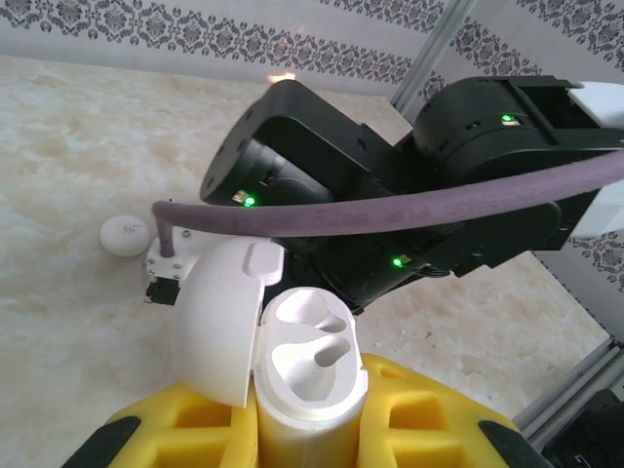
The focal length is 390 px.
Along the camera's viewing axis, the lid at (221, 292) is 6.7 cm out.
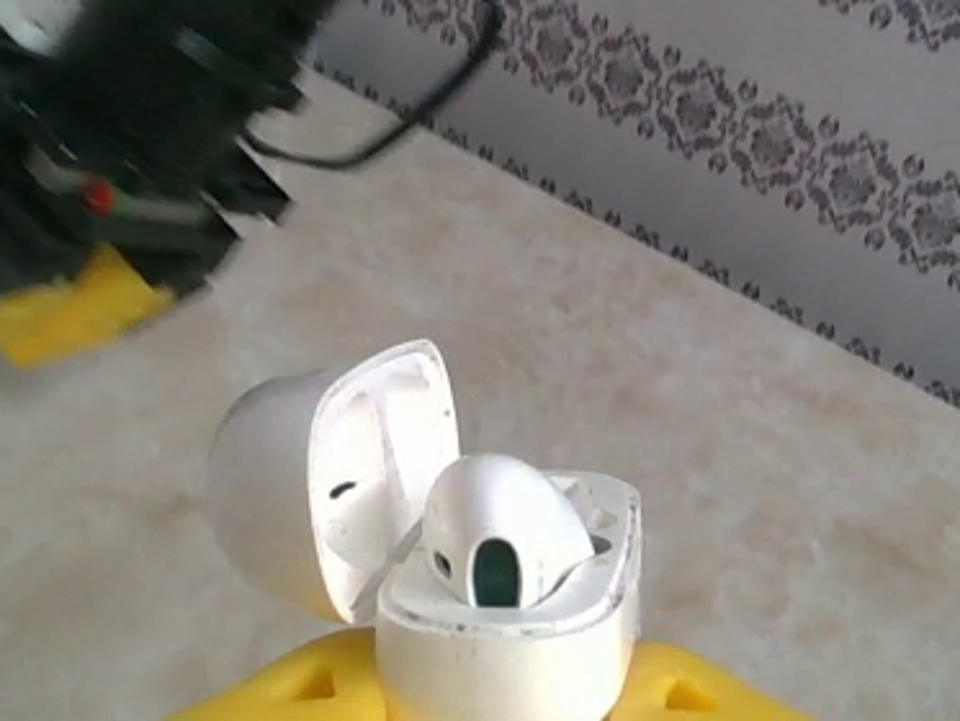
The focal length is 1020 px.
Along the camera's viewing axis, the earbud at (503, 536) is 7.8 cm out.
